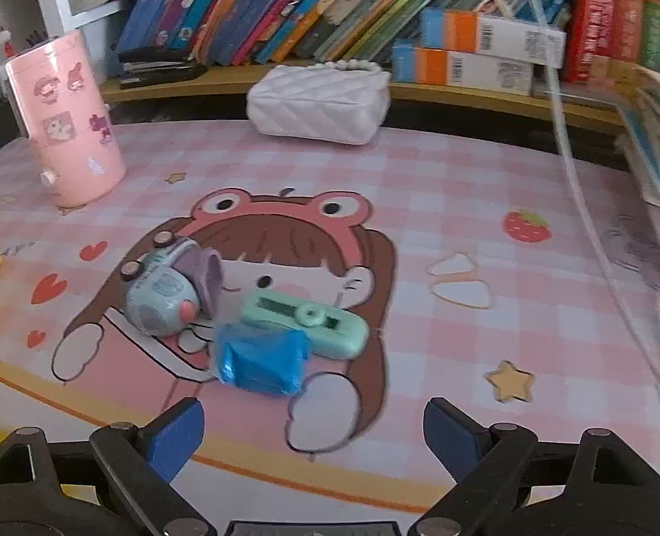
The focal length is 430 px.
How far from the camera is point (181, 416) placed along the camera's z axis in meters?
0.107

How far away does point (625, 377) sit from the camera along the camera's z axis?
19.4 cm

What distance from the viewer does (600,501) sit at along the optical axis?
55 mm

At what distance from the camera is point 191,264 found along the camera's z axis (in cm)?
23.2

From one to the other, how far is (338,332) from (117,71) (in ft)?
1.848

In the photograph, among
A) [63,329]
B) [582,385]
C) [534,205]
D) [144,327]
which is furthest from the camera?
[534,205]

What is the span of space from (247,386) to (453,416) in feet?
0.402

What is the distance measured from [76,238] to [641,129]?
0.484 metres

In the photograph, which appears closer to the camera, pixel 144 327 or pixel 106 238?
pixel 144 327

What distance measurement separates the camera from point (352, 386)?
0.207 m

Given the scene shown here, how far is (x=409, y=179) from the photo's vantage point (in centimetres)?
34.7

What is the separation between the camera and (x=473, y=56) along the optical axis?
1.250 ft

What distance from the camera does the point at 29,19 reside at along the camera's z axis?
68.4 centimetres

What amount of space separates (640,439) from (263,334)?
0.205 m

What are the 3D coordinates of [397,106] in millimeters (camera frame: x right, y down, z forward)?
(73, -175, 436)

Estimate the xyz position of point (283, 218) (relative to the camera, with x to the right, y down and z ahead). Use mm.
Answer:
(-34, -37, 315)

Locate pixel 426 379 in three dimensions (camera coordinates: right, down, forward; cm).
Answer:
(4.9, 5.5, 20.7)

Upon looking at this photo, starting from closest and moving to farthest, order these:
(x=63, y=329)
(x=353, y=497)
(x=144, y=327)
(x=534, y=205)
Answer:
1. (x=353, y=497)
2. (x=144, y=327)
3. (x=63, y=329)
4. (x=534, y=205)

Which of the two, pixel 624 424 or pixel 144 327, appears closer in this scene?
pixel 624 424

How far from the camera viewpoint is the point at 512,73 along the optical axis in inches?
14.99

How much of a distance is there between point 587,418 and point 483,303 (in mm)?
92

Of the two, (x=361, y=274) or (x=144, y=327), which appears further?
(x=361, y=274)

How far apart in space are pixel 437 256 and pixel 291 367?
0.434 feet
